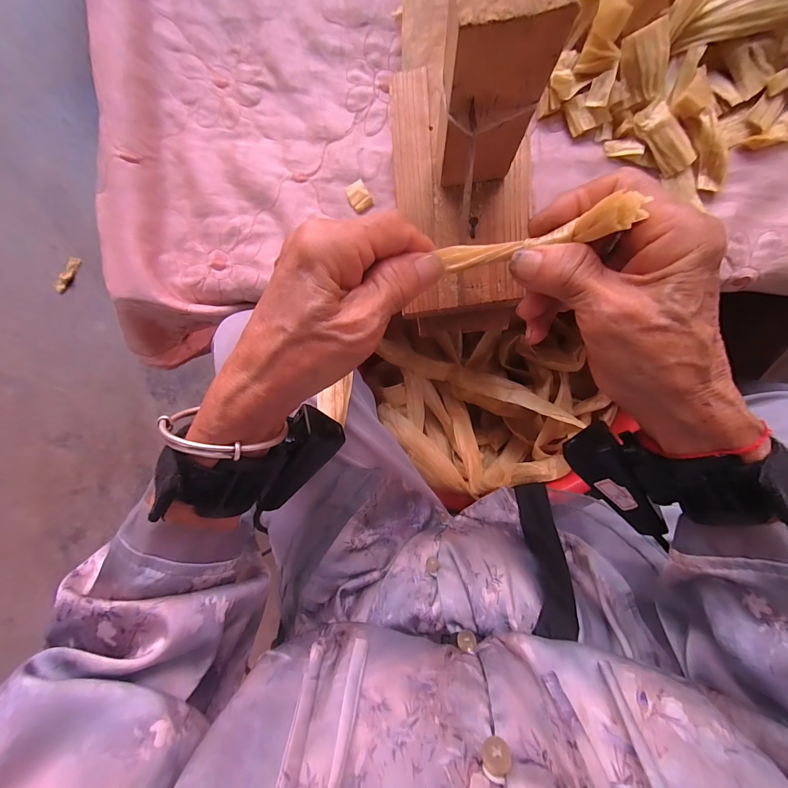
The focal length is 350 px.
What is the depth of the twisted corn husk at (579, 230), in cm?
16.2
